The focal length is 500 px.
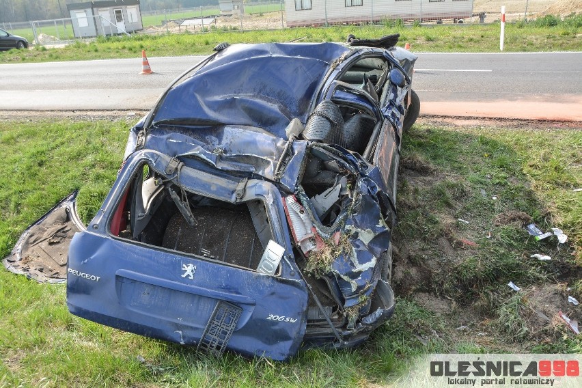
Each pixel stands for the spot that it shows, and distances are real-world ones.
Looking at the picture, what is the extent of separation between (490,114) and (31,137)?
313 inches

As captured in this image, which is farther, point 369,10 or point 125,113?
point 369,10

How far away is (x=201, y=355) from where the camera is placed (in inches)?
148

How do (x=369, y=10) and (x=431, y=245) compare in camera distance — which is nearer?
(x=431, y=245)

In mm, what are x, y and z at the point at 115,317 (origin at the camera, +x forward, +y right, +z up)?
(3639, -1282, -907)

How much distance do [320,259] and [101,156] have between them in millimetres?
4977

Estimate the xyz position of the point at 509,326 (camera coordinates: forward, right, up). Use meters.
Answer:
(4.11, 1.81, -1.09)

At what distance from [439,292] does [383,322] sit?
4.01 ft

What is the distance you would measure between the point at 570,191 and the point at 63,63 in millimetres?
17271

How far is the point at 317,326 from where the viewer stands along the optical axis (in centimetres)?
371

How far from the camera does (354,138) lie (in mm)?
5320

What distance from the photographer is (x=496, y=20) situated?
2480 cm

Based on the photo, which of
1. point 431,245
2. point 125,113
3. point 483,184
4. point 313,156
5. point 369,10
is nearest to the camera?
point 313,156

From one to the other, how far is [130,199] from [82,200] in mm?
2604

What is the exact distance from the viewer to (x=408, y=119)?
25.1 ft

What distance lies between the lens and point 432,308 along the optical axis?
447cm

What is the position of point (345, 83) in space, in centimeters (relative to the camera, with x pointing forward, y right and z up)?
(521, 57, 116)

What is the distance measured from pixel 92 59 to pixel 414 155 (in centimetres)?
1544

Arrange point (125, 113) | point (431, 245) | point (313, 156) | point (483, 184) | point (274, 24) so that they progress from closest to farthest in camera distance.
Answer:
point (313, 156), point (431, 245), point (483, 184), point (125, 113), point (274, 24)

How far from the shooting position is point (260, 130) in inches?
178

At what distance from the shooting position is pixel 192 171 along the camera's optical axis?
4.02 m

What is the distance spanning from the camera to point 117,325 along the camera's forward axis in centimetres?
367

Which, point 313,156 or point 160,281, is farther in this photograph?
point 313,156
